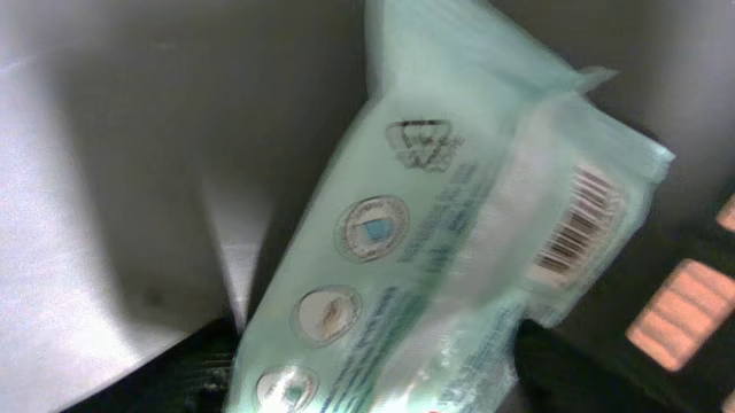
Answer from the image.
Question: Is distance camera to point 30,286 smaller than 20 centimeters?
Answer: Yep.

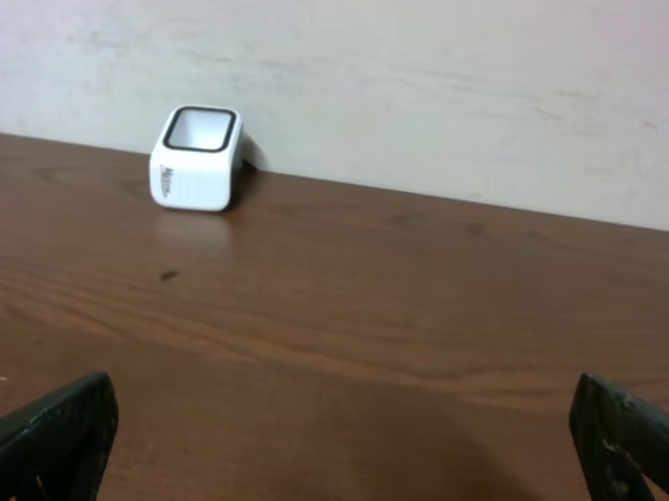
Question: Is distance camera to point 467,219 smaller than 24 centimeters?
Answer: Nope.

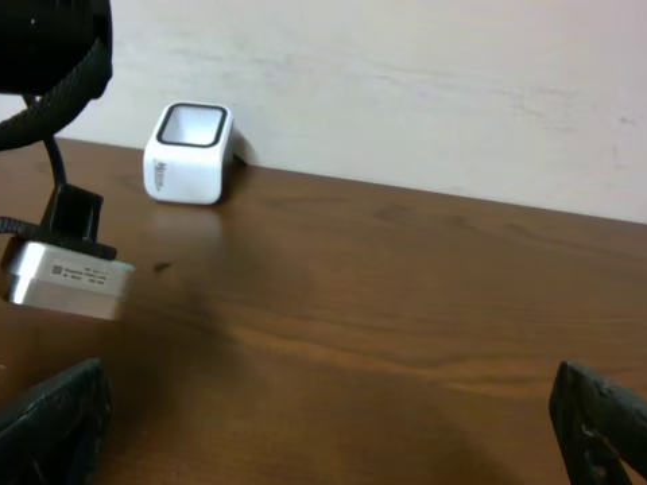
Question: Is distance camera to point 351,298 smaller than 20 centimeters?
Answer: Nope.

